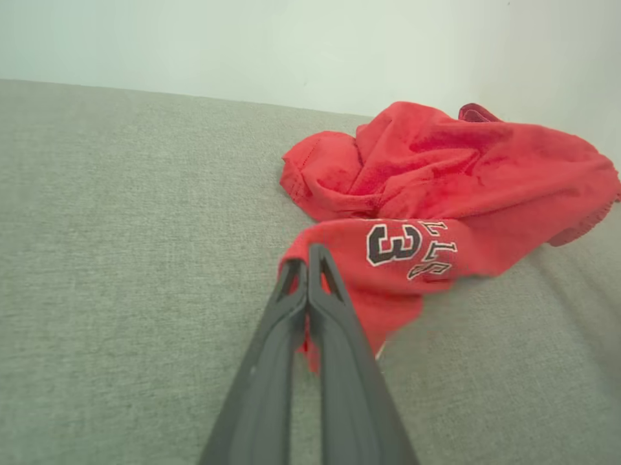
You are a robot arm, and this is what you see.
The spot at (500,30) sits 24.9 inches from the camera.
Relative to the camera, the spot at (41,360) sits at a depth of 4.8 inches.
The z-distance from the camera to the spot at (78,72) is 18.2 inches.
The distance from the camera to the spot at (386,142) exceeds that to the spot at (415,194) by 1.4 inches.
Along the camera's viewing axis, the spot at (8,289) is 5.4 inches out.
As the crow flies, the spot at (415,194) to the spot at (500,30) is 25.7 inches.
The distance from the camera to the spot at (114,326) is 5.5 inches.
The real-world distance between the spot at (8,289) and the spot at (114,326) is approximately 2.1 inches.
